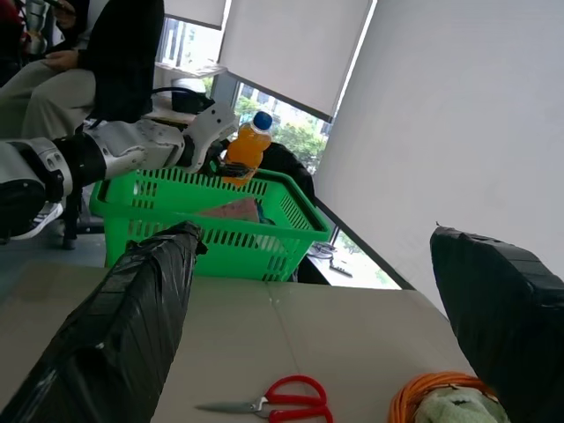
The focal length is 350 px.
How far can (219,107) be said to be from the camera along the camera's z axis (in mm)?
468

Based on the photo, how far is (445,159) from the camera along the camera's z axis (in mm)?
832

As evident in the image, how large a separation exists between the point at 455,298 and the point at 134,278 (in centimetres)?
7.7

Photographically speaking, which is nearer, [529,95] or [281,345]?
[281,345]

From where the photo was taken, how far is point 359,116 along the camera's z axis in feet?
3.490

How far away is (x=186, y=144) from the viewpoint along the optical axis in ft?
1.466

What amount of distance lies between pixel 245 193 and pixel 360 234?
1.330 ft

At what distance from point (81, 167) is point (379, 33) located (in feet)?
3.181

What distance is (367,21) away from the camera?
107.3cm

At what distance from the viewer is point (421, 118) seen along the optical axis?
2.894 feet

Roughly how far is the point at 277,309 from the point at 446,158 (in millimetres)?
564

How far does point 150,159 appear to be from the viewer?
0.407m

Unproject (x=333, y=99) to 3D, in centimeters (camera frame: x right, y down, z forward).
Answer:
(20.1, -40.7, 125.4)

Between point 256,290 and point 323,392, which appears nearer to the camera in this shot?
point 323,392

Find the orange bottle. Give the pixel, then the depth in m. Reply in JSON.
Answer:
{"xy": [248, 150], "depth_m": 0.524}

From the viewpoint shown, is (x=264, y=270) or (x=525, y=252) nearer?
(x=525, y=252)

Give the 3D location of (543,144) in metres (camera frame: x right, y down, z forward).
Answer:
(0.505, -0.129, 0.655)

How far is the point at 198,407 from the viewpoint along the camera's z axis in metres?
0.375
